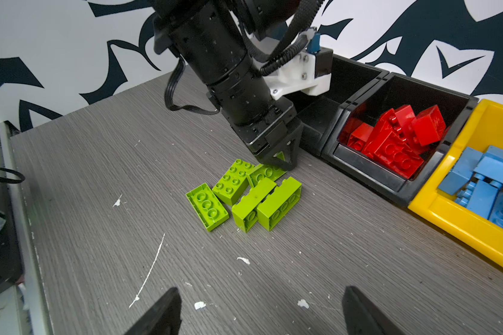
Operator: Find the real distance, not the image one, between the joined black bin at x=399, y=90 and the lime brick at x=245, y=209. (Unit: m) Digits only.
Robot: 0.309
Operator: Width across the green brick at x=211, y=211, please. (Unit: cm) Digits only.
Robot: 3.2
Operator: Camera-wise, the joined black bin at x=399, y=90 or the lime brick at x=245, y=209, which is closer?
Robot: lime brick
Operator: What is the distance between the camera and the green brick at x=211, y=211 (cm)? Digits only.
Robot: 26.6
